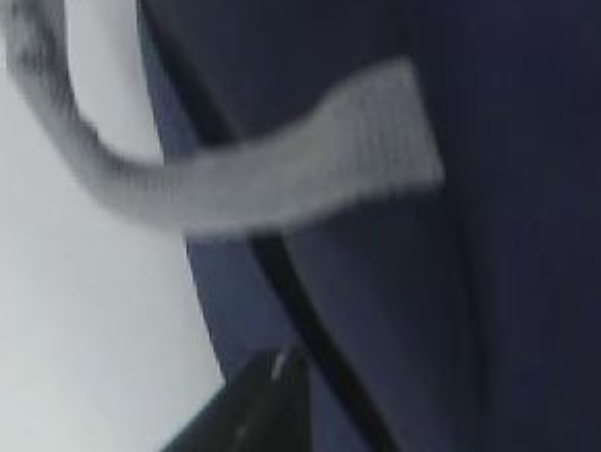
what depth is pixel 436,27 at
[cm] roughly 18.7 cm
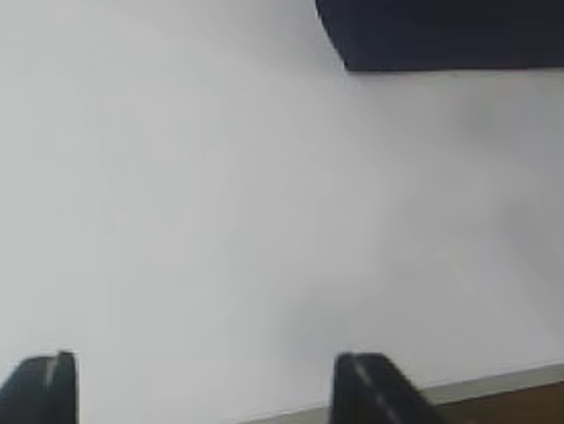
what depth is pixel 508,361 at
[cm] roughly 34.3 cm
